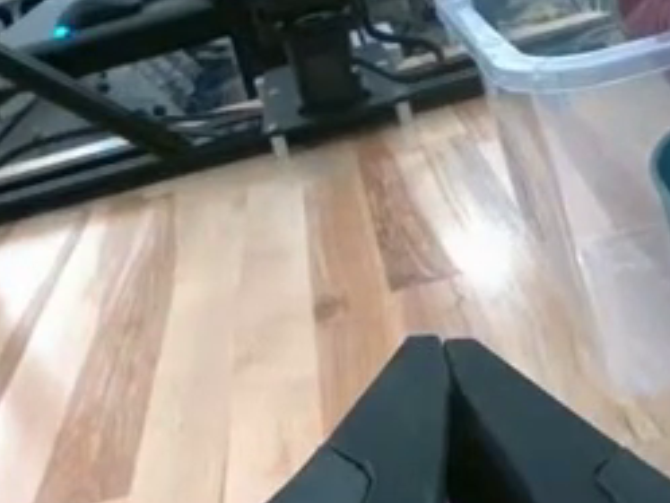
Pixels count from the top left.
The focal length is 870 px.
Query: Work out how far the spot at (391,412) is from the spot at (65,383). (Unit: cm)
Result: Roughly 43.3 cm
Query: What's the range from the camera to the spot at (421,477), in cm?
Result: Roughly 6.9 cm
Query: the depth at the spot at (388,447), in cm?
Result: Roughly 7.4 cm
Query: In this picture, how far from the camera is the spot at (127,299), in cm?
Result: Roughly 55.6 cm
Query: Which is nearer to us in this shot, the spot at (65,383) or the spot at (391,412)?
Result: The spot at (391,412)
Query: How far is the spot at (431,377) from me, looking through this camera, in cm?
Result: Roughly 9.1 cm
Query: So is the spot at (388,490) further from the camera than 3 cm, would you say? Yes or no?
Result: Yes
